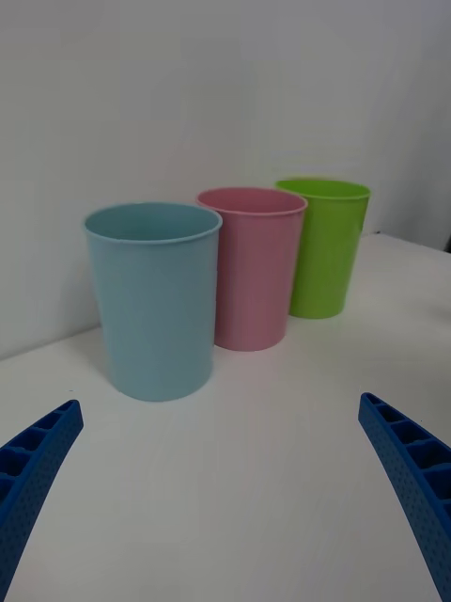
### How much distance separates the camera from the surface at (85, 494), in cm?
36.9 cm.

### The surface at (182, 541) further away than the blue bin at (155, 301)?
No.

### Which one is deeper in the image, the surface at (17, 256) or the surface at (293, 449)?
The surface at (17, 256).

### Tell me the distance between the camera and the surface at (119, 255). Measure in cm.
37.8 cm.

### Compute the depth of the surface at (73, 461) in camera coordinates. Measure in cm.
40.2 cm.

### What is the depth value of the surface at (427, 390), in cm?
50.7 cm.

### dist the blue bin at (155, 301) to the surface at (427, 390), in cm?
39.0 cm.

